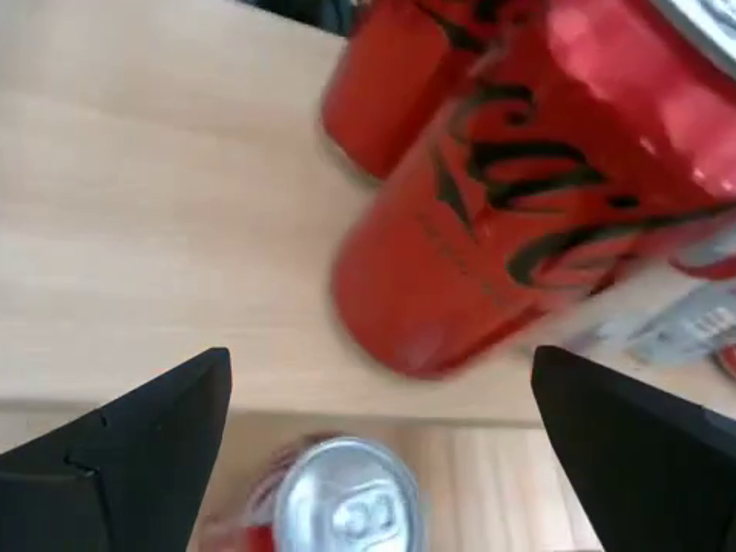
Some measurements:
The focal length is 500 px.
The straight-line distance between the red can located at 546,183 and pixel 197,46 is 6.5 inches.
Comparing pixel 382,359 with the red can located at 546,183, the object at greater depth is pixel 382,359.
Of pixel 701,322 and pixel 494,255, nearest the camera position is pixel 494,255.
